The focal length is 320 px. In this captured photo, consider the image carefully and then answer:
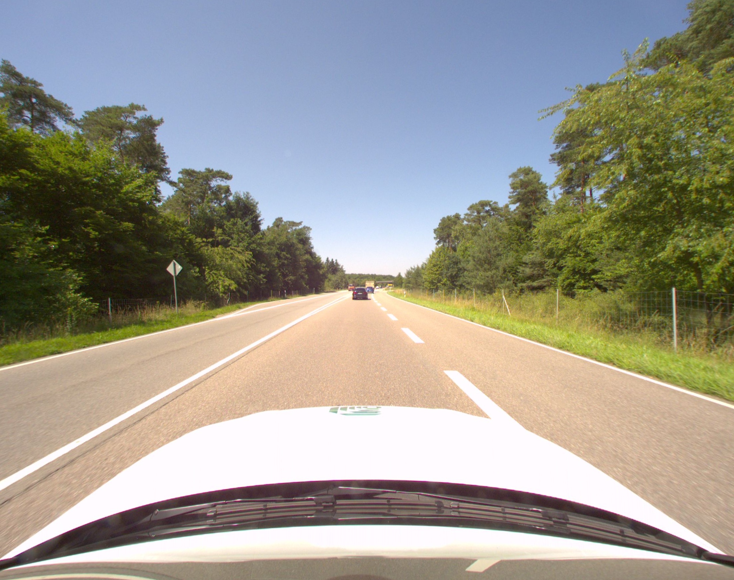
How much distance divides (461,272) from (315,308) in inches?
1048

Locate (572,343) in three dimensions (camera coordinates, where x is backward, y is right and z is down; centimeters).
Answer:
(-818, 500, 130)

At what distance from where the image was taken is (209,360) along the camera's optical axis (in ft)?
21.8

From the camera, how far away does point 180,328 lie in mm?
11454

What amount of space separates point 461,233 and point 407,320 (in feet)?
145

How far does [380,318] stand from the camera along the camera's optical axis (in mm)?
15100

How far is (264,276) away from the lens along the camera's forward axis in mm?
46317

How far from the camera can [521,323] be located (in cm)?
1240

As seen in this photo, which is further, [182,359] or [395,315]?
[395,315]

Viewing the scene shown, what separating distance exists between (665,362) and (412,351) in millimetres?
4613

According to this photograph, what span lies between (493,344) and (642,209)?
21.2ft

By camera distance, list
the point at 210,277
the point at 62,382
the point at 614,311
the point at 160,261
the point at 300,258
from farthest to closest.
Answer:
the point at 300,258, the point at 210,277, the point at 160,261, the point at 614,311, the point at 62,382

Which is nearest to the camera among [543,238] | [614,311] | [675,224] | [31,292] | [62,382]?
[62,382]

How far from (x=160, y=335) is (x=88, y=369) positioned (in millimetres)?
4416

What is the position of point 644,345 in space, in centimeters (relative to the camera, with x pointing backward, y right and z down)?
(-820, 670, 132)

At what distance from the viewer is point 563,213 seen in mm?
33505

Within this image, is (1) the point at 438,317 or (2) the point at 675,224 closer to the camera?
(2) the point at 675,224

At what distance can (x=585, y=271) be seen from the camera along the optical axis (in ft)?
92.5

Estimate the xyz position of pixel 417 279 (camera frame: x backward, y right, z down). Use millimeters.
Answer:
(-75001, 11418, -2341)

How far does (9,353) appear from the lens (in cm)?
655

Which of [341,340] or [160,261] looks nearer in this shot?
[341,340]

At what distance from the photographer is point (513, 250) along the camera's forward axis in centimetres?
4018

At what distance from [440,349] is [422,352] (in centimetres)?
58
